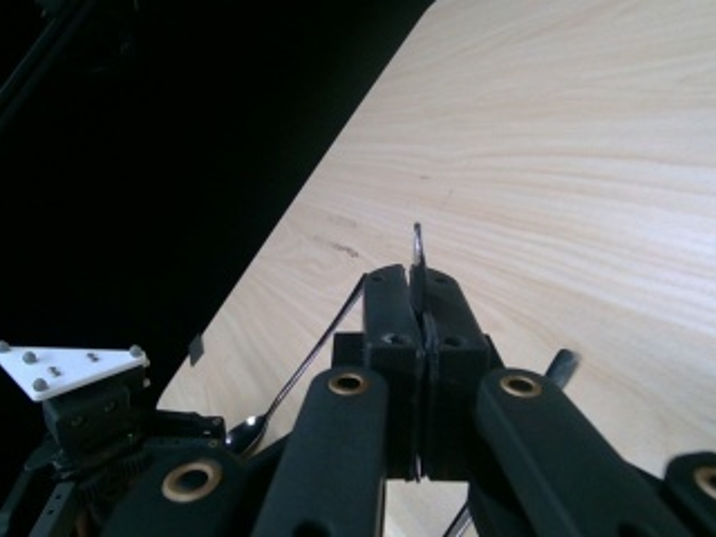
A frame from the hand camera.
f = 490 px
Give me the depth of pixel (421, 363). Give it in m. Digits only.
0.08

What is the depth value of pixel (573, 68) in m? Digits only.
0.33

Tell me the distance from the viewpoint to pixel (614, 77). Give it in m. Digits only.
0.29

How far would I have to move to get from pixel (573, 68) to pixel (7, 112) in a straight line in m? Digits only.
0.97

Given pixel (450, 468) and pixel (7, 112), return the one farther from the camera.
pixel (7, 112)

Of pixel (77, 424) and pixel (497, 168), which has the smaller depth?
pixel (77, 424)

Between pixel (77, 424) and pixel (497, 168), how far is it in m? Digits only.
0.31

